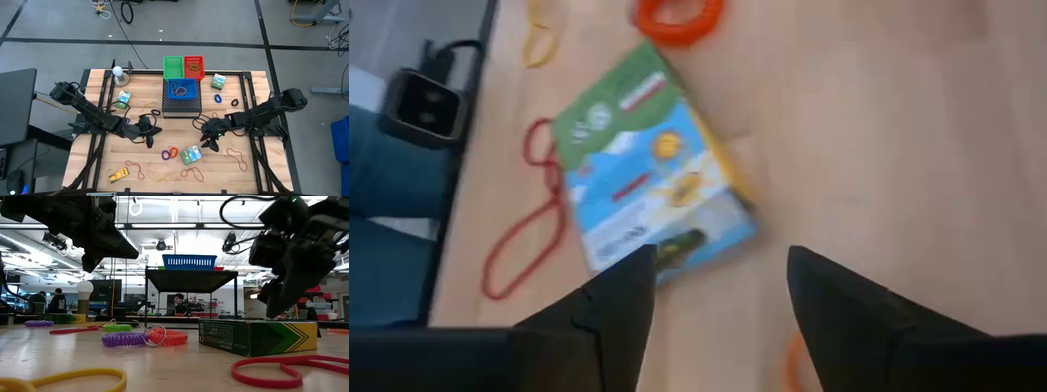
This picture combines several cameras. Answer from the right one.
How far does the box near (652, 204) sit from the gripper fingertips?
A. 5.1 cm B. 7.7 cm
A
